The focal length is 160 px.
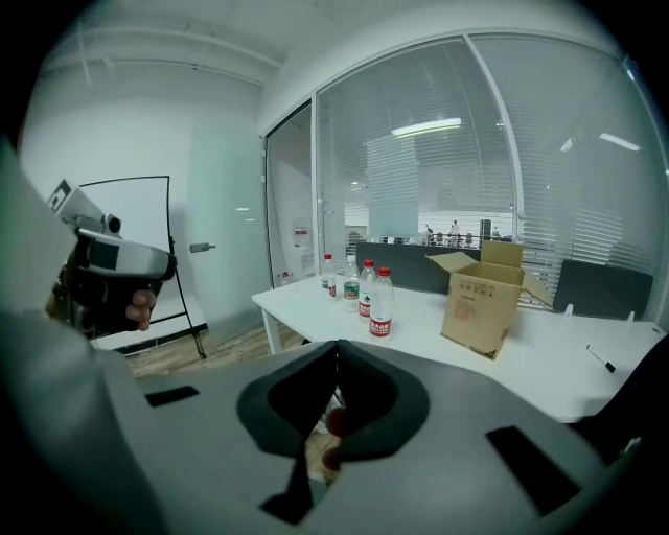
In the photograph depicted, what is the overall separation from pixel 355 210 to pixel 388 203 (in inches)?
9.06

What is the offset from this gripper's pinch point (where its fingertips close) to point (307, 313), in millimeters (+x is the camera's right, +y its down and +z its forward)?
(-108, 159, 516)

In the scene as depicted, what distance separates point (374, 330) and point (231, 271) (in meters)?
1.608

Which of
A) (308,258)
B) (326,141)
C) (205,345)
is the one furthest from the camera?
(308,258)

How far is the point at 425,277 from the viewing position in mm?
763

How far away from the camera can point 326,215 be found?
1.197m

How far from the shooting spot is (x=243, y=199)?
1.529 m

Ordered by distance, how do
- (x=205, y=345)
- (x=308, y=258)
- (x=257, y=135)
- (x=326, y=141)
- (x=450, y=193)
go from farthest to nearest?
(x=308, y=258) > (x=257, y=135) > (x=205, y=345) > (x=326, y=141) > (x=450, y=193)

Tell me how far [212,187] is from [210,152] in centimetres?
38.8

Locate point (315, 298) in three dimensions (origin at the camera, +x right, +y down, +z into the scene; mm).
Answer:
(-104, 180, 773)

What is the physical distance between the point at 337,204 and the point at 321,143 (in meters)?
0.541

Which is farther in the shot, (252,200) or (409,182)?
(252,200)

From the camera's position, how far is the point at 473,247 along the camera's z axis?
630 mm

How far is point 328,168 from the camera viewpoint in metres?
1.095

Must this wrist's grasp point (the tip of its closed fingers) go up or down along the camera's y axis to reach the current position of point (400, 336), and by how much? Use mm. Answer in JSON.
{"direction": "down", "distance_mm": 185}

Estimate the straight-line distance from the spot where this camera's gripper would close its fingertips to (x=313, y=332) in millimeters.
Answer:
436

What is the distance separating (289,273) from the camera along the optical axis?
2354 mm

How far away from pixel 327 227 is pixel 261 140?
1588 millimetres

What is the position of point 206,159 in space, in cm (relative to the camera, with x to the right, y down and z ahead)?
(-127.1, -101.6, 111.7)

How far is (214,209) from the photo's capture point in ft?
4.210

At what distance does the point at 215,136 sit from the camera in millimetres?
1132

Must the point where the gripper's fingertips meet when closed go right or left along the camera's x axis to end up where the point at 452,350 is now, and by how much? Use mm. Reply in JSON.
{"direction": "right", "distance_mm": 344}

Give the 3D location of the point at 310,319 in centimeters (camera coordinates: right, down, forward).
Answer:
(-9.6, 21.8, 58.2)

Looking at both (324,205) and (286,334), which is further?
(286,334)

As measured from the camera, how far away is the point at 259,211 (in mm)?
1727

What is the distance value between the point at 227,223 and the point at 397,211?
1.581 metres

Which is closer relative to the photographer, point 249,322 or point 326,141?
point 326,141
